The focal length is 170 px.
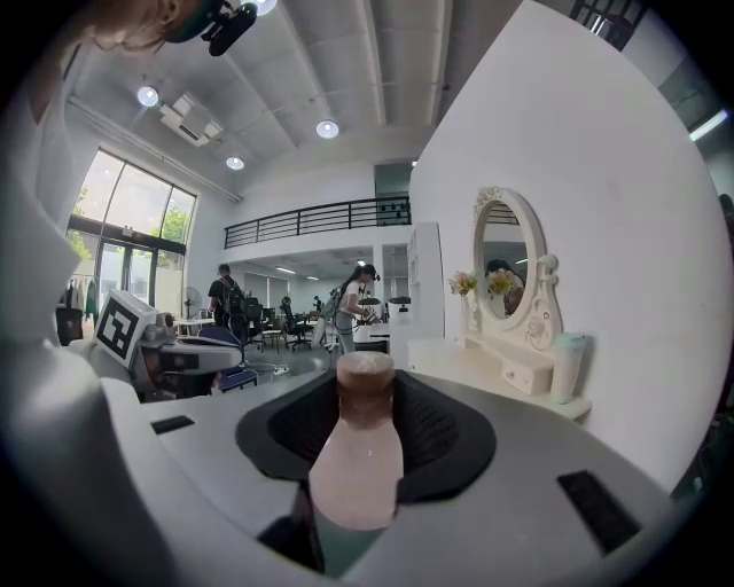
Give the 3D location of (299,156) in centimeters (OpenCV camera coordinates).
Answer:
(-211.6, -424.7, 451.1)

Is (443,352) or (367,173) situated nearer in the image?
(443,352)

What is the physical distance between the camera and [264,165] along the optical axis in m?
4.745

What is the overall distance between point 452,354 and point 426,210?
7.223 feet

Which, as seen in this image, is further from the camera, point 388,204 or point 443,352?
point 388,204

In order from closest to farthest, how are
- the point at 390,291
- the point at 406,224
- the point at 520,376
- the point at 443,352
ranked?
the point at 520,376 → the point at 443,352 → the point at 406,224 → the point at 390,291

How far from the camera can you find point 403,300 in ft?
10.488

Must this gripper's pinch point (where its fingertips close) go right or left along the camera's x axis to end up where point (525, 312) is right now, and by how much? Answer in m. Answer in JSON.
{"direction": "right", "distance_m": 0.608}

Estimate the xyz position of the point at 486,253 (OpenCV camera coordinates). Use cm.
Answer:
(71.9, -21.8, 90.9)

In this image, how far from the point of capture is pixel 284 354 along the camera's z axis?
314.8 cm

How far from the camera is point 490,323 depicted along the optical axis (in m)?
0.800

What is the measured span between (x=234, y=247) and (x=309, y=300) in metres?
3.161

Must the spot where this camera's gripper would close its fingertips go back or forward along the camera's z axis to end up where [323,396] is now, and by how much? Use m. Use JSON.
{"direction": "back", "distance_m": 0.030}

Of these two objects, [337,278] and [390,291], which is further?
[337,278]

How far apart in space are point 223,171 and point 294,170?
2.689 meters

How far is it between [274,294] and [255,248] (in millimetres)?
2092

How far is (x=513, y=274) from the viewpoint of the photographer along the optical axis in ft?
2.295

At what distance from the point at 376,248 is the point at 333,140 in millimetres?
3795

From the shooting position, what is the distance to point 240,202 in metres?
4.936

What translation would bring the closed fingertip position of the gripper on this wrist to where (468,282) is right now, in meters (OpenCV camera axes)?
(0.576, -0.096, 0.784)

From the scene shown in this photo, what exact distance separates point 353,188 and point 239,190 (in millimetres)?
4396

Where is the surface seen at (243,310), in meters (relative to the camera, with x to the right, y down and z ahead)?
(-2.427, 0.393, 3.007)

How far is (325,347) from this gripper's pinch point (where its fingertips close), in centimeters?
378.6

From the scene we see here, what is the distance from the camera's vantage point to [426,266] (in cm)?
181.7

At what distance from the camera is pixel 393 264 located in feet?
15.830

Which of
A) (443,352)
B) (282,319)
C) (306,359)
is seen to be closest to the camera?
(443,352)

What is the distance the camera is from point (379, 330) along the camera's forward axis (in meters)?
1.952
